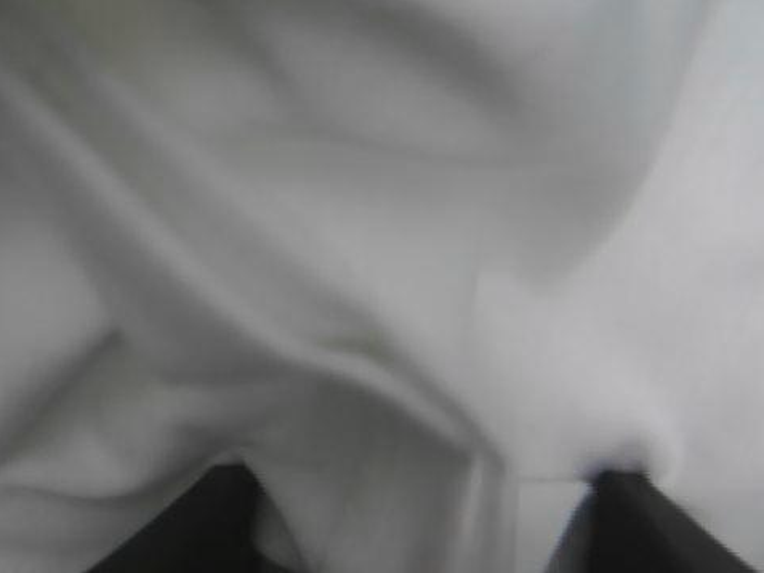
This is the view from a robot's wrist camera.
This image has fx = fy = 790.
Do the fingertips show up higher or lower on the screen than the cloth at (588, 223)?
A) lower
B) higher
A)

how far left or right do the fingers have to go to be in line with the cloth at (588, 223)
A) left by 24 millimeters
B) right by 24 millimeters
B)

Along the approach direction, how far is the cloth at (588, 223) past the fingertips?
11 millimeters.

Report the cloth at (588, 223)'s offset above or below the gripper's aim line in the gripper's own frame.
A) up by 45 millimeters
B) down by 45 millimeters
A)

